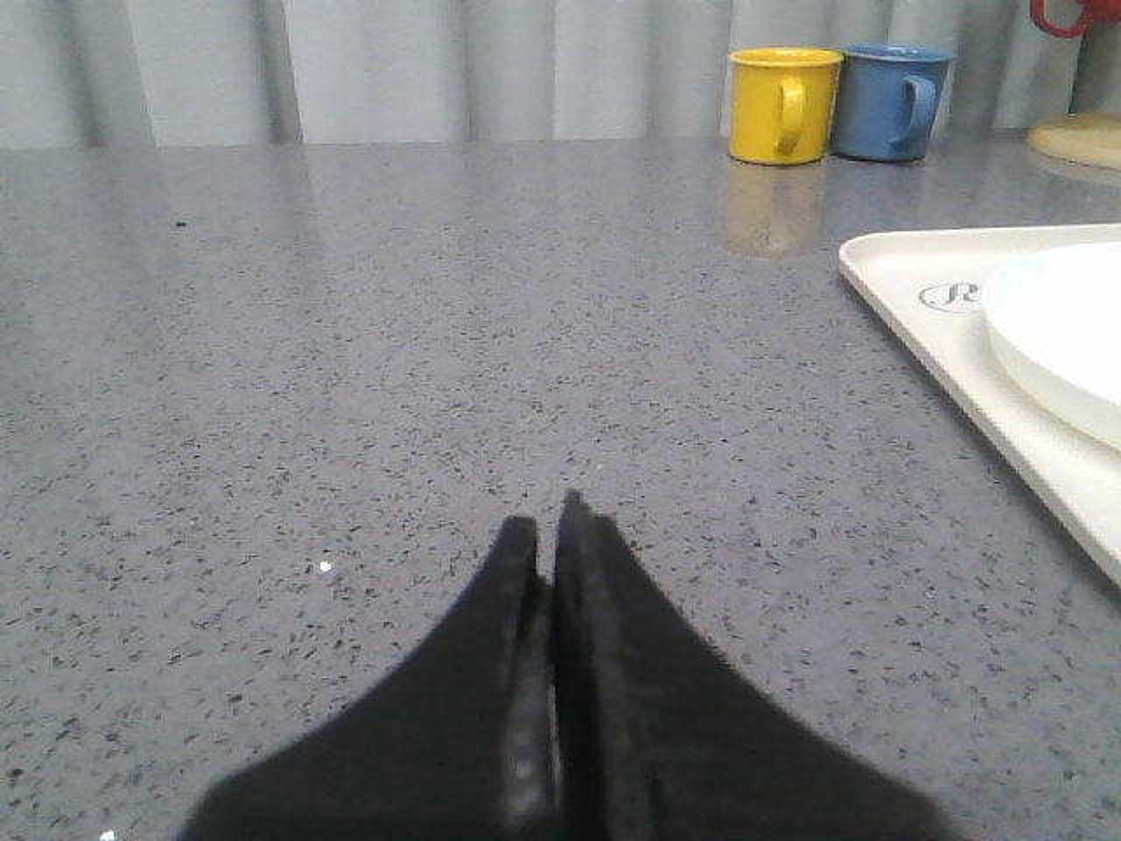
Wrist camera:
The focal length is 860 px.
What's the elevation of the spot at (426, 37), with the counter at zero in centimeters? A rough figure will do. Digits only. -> 8
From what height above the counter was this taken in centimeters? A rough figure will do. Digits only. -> 14
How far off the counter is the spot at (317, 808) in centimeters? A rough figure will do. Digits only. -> 9
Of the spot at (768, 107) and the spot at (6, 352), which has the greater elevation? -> spot at (768, 107)
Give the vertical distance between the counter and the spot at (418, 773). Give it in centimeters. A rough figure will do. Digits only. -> 9
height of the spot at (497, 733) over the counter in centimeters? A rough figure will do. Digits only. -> 9
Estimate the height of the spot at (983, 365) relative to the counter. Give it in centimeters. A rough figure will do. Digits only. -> 0
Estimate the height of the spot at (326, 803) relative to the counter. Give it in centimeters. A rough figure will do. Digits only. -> 9
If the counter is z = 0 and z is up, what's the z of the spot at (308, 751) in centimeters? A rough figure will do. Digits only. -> 9
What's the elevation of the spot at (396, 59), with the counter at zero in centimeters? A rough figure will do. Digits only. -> 6
